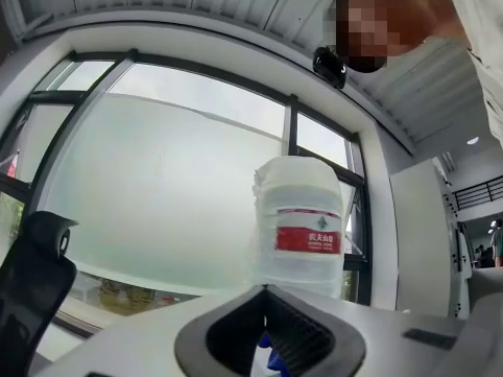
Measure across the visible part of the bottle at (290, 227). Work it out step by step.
Actual size ≈ 22.9 cm
Edges: (256, 227), (343, 227)
Size in the image = 343 − 256 = 87 px
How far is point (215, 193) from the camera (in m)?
0.965
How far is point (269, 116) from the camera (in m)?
1.309
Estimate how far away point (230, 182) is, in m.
1.019
